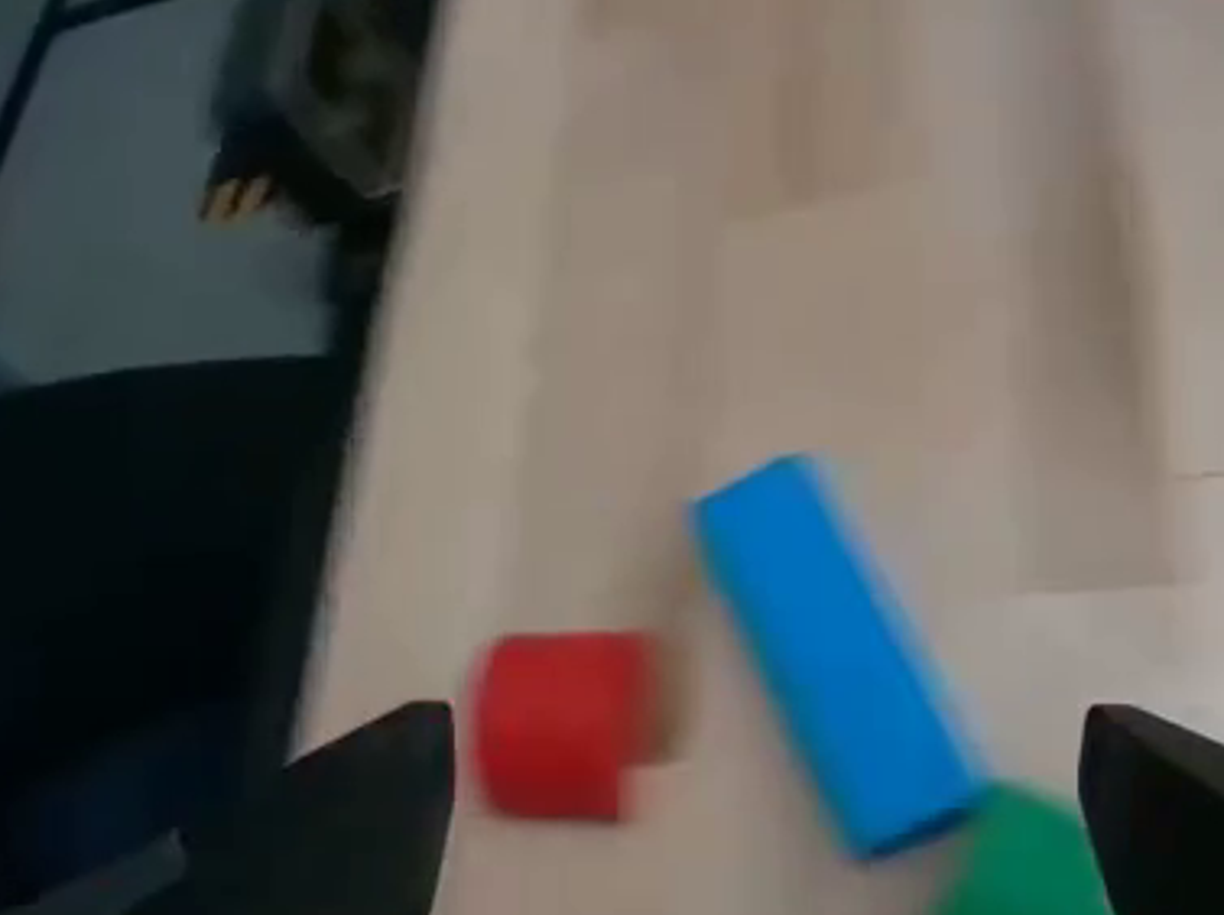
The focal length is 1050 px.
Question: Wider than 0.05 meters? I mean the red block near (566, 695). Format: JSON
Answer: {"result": false}

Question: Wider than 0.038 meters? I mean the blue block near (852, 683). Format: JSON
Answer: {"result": false}

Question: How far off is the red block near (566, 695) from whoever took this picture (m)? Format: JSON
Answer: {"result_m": 0.196}

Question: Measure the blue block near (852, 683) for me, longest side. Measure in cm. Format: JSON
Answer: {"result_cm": 7.5}

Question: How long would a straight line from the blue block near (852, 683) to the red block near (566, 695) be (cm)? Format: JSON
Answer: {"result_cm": 5.3}

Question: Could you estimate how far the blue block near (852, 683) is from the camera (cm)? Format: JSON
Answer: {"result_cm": 18.3}

